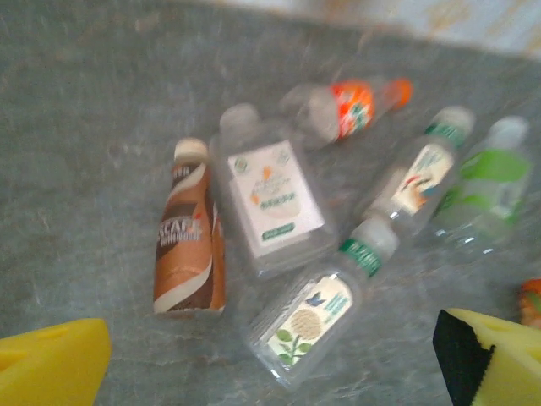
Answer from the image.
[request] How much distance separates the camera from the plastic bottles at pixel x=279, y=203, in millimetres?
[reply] 293
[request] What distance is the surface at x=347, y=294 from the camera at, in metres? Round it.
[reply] 0.27
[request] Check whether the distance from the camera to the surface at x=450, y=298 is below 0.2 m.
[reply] No
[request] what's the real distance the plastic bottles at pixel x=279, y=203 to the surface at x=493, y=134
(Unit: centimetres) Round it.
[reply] 26
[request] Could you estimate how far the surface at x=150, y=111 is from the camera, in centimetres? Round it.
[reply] 36
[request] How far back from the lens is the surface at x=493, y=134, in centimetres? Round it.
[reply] 37
